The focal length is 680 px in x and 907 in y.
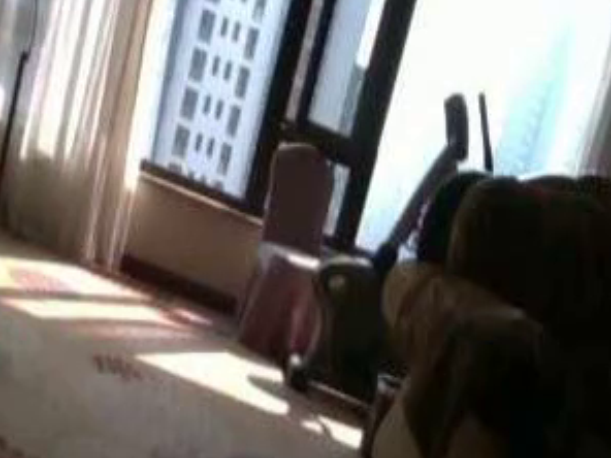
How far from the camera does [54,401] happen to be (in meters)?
2.039

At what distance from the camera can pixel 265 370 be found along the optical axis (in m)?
3.364

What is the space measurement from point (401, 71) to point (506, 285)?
225.6cm

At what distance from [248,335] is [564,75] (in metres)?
2.310

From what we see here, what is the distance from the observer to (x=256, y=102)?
4318 mm

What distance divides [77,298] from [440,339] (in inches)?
77.90

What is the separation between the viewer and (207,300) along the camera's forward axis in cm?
413.3

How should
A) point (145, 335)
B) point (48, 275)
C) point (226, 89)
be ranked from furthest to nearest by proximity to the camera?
1. point (226, 89)
2. point (48, 275)
3. point (145, 335)

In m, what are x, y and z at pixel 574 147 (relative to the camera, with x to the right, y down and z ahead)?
(1.605, -0.353, 4.504)

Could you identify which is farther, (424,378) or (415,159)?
(415,159)

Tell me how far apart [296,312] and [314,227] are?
1.899ft

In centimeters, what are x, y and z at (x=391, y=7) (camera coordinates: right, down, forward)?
(48.6, -99.0, 432.8)

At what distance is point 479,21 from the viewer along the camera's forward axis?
4.422 meters

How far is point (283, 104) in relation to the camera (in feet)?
14.138

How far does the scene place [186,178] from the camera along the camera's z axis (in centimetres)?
425.1

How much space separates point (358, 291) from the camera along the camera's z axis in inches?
134.37

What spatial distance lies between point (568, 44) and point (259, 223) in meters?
2.036

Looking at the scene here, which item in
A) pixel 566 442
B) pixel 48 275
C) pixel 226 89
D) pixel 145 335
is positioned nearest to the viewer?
pixel 566 442

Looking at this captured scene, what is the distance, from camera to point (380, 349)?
3425 mm

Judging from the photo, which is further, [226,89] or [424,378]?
[226,89]

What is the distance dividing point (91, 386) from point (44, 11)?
7.501 ft

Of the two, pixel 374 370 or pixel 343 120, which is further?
pixel 343 120

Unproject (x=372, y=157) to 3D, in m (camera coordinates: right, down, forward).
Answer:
(0.390, -0.319, 4.355)
